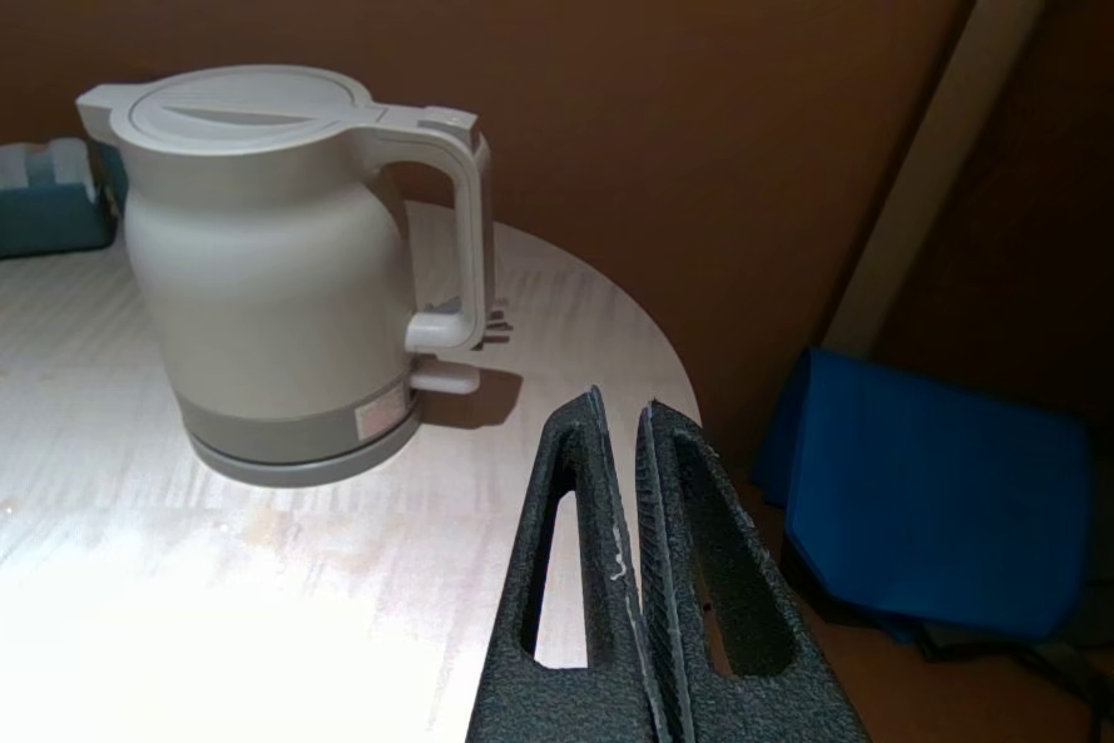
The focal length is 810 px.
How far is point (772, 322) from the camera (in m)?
0.81
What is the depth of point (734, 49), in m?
0.62
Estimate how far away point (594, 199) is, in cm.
71.1
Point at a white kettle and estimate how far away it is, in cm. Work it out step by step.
Pixel: (262, 251)
Edge pixels: (147, 307), (487, 193)
Span in the image = √((487 - 147)² + (307 - 193)²) = 359 px
True span ≈ 16.5 cm
Distance from the camera = focal length · true span / span in the image = 810 · 16.5 / 359 = 37.2 cm
